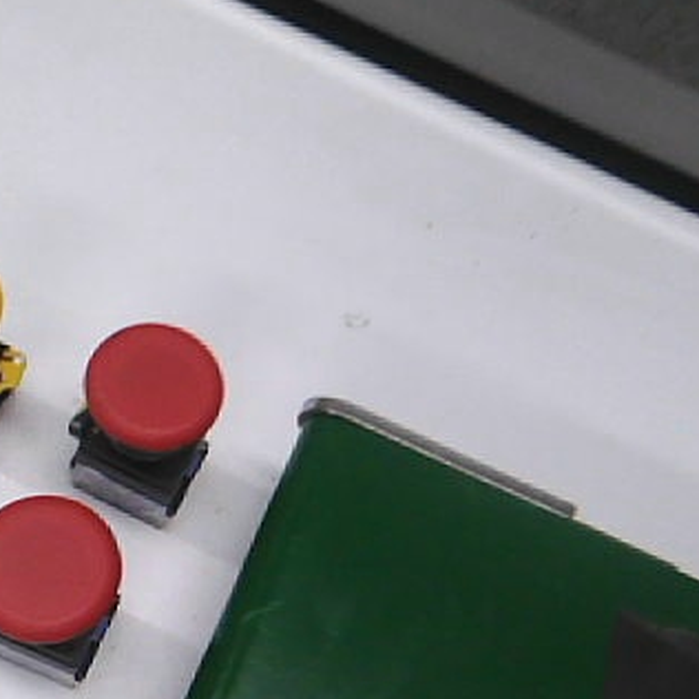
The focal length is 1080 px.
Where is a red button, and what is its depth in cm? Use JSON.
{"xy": [45, 560], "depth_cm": 26.9}
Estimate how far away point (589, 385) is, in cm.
40.4
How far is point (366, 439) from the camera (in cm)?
30.3
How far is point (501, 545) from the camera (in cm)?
29.9
